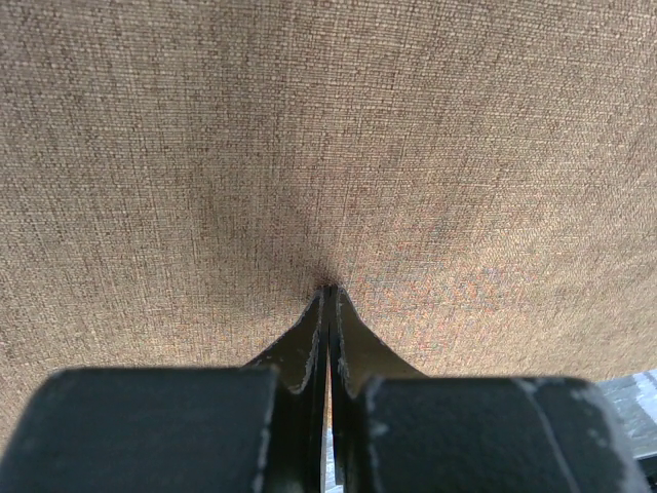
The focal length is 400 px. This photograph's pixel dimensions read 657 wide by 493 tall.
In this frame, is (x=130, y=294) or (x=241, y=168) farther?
(x=130, y=294)

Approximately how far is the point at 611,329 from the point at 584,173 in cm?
11.8

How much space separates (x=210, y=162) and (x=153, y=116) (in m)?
0.017

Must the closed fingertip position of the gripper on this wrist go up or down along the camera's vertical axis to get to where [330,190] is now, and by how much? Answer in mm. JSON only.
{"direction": "up", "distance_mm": 35}

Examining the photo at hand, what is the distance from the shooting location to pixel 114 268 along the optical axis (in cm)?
11.9

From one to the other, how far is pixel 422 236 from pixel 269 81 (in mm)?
72

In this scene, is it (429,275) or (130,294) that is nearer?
(130,294)

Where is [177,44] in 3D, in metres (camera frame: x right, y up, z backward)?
(-0.033, 0.042, -0.083)

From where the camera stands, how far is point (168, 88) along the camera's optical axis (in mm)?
88

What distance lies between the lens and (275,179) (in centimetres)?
11.0

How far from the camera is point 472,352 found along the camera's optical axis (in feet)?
0.636

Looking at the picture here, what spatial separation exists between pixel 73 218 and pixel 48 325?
0.047m

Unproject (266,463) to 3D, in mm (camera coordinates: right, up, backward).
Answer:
(-6, -18, -33)

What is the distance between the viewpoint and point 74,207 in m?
0.104

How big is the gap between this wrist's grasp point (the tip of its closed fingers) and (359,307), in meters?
0.013

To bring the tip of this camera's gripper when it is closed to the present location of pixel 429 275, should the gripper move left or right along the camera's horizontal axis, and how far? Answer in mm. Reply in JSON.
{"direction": "right", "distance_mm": 37}

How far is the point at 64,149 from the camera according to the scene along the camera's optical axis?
0.304 feet

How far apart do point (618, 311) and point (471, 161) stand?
0.138 metres

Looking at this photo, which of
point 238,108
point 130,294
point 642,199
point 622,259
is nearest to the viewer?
point 238,108

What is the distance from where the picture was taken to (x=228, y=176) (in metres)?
0.106

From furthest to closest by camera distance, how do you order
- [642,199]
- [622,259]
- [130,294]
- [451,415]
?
[622,259] → [642,199] → [130,294] → [451,415]

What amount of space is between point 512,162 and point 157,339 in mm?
133

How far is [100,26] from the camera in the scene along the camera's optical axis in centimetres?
7.9

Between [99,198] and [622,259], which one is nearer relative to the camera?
[99,198]

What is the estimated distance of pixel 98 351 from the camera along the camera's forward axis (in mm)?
141

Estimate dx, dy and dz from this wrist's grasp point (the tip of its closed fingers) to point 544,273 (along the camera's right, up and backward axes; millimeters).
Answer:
(88, 8, -15)

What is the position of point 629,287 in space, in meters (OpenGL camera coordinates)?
(0.137, -0.018, -0.184)
